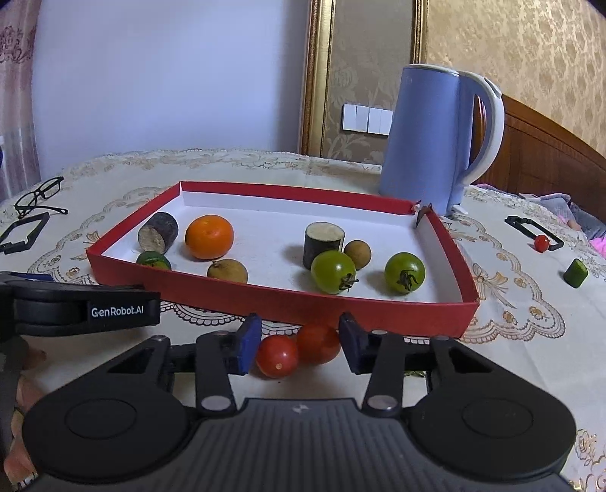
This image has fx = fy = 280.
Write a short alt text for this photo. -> A robot gripper reaches toward small red fruits in front of a shallow box of produce on a table.
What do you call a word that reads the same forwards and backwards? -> A palindrome
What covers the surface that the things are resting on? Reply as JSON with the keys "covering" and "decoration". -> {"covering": "pale tablecloth", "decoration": "gold-toned floral and scalloped patterns"}
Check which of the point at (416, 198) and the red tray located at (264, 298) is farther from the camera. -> point at (416, 198)
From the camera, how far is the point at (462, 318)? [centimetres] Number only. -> 16.9
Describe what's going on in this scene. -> A dark gripper with blue-tipped fingers is positioned at two small red, tomato-like fruits on a cloth-covered table. Behind them is a shallow red-rimmed box with a white inside, holding several pieces of produce, and a blue pitcher with a pale handle stands further back. Glasses and a few other small items lie around the table.
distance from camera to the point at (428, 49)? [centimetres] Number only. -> 74.5
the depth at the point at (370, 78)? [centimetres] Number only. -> 76.7
